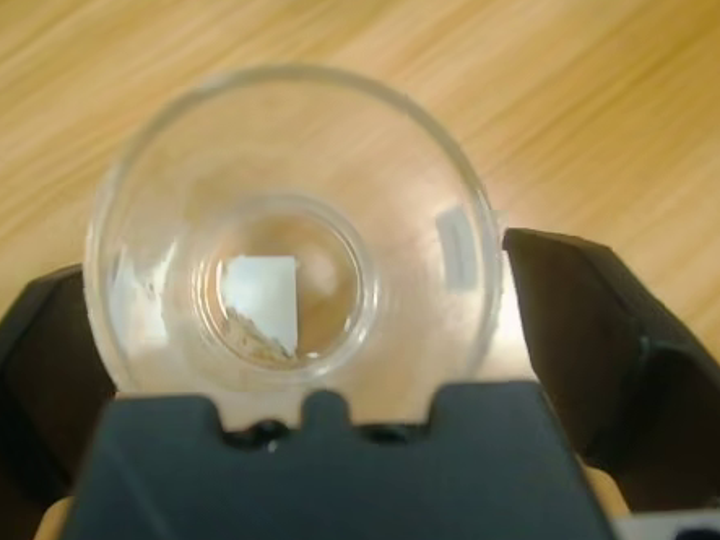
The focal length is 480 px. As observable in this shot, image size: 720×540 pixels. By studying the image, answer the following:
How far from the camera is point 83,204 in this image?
0.149 meters

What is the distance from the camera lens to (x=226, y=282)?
15.6cm

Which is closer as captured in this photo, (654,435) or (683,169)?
(654,435)

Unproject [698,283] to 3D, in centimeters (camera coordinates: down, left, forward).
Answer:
(0.6, -12.8, 19.6)

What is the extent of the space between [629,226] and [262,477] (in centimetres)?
18.5

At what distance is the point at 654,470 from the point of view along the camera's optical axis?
0.259 ft

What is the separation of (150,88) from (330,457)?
0.149 m

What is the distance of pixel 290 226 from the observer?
0.535 ft

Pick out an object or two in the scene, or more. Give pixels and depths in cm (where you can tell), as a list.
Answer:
- coffee (252, 335): 15.7 cm
- glass tumbler (293, 246)

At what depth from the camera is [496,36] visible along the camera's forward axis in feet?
0.608

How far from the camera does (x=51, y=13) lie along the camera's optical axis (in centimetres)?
15.1

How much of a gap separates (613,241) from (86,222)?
0.186 metres

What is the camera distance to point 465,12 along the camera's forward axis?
18.3 cm

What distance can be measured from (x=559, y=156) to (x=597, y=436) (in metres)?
0.128

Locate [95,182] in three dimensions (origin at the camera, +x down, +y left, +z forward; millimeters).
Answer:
(-28, 86, 150)

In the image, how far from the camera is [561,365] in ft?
0.320

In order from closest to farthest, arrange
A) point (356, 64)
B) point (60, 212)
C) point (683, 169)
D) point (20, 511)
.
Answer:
point (20, 511), point (60, 212), point (356, 64), point (683, 169)

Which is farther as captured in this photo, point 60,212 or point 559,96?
point 559,96
